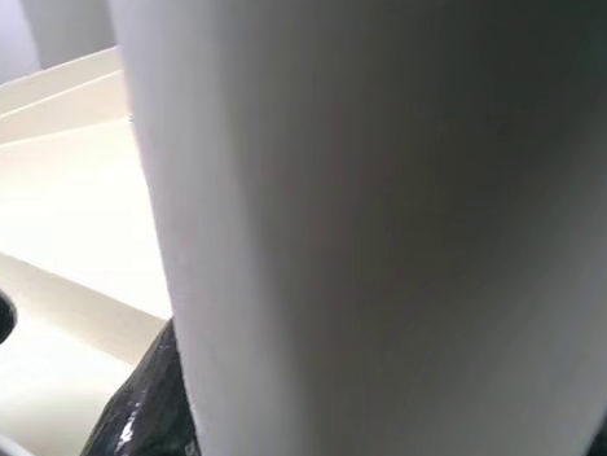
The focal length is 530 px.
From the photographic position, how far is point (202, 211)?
0.059 metres

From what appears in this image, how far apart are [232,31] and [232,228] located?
2.0 cm

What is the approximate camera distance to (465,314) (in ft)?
0.183

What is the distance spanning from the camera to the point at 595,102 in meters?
0.047

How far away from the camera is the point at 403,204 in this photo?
51 millimetres

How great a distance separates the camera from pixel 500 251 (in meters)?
0.053

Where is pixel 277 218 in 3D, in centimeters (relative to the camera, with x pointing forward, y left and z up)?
(5.5, 0.3, 0.1)

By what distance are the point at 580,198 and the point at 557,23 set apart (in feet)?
0.055

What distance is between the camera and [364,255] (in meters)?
0.054

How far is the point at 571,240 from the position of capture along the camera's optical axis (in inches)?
2.09

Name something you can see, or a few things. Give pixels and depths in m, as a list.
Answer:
- close white leg [404,235]: 0.053 m

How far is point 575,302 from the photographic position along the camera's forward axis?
57mm

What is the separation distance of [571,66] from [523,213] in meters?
0.014

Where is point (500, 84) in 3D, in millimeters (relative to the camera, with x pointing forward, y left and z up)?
(46, -17, 13)
